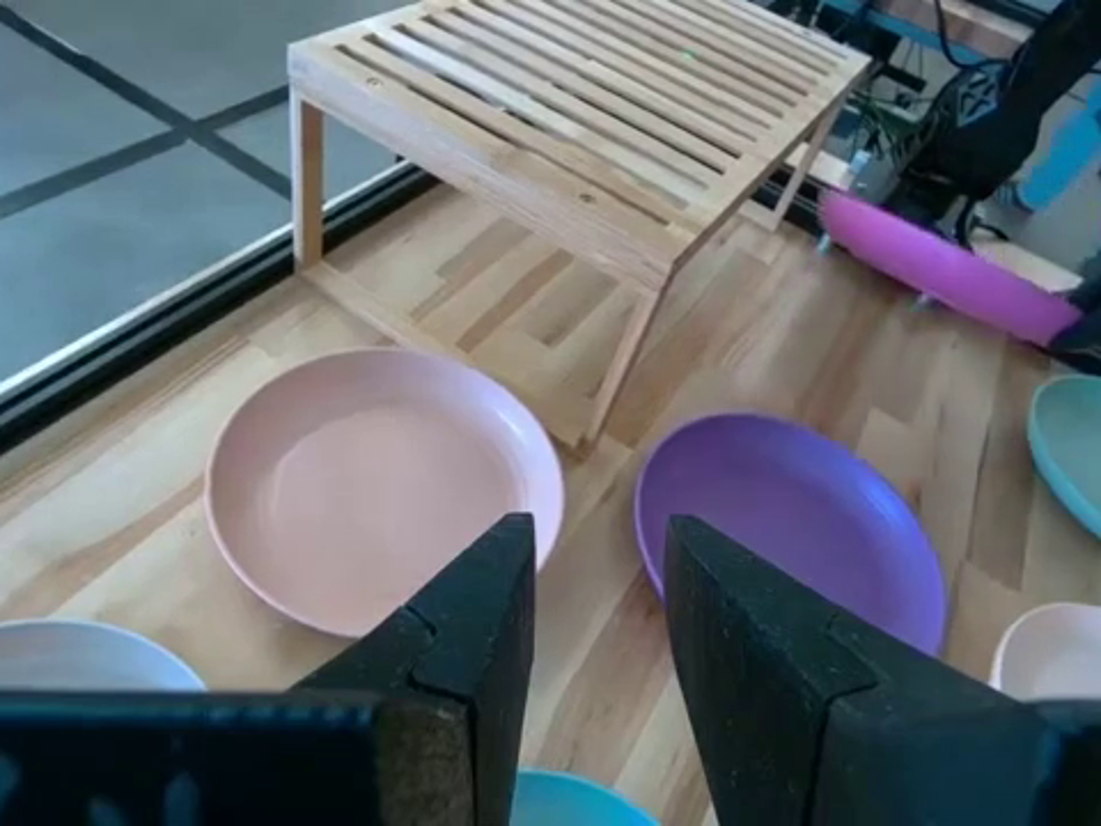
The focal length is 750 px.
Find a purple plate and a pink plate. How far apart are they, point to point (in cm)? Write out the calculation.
Purple plate: at (744, 471), depth ≈ 50.7 cm
Pink plate: at (381, 450), depth ≈ 46.0 cm
Difference in the image plane ≈ 23.7 cm
Depth difference = 50.7 - 46.0 = 4.7 cm
Total distance = √(difference in the image plane² + depth difference²) = √(23.7² + 4.7²) = 24.2 cm
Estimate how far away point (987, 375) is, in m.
0.651
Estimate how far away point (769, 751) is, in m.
0.071
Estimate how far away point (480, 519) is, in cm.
44.3
